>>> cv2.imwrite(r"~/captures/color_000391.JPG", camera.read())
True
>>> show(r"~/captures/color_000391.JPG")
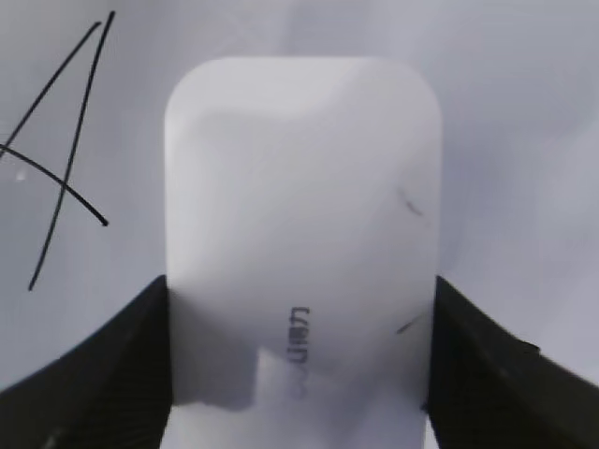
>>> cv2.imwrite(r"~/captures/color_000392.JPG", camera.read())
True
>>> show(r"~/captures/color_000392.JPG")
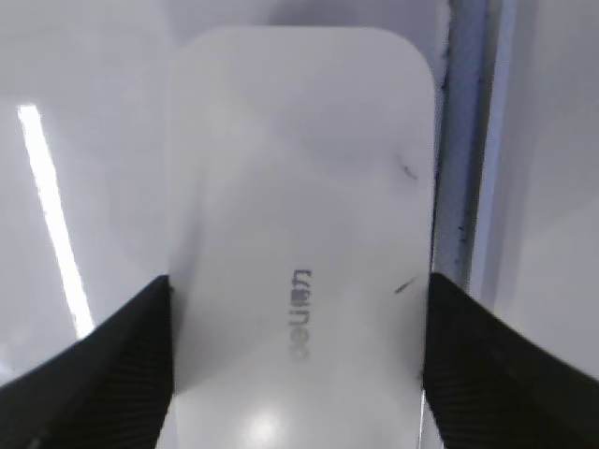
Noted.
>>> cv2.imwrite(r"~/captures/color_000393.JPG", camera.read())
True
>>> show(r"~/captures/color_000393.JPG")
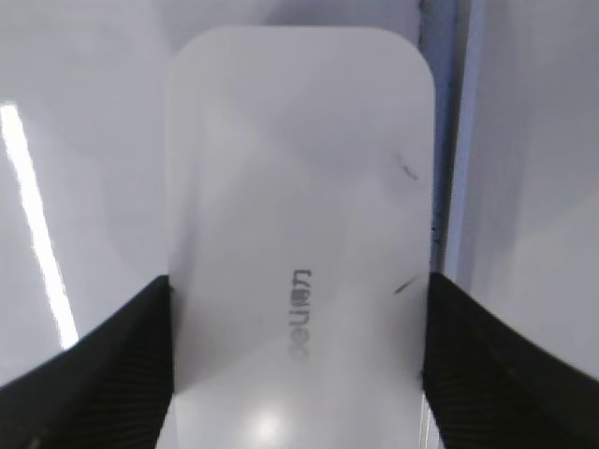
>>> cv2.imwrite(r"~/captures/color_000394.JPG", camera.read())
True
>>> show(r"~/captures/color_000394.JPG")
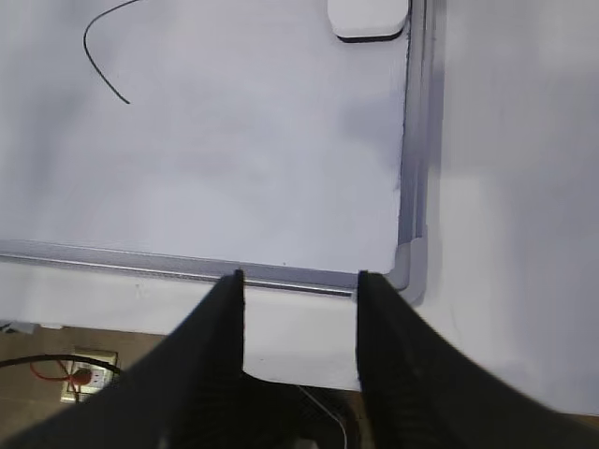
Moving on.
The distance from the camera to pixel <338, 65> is 37.8cm.
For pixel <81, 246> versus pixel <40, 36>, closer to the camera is pixel <81, 246>.
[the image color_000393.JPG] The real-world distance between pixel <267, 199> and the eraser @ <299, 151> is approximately 1.3cm.
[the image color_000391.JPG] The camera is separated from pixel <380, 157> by 9.7cm.
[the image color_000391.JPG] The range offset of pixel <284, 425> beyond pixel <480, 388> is 2.5cm.
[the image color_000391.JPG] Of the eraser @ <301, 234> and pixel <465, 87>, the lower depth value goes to the eraser @ <301, 234>.
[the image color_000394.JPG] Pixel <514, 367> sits 31.2cm from the camera.
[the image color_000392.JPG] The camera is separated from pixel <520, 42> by 14.0cm.
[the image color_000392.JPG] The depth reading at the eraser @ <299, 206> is 10.2cm.
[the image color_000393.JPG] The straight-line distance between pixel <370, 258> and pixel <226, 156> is 3.9cm.
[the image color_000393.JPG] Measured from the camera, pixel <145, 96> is 14.7cm away.
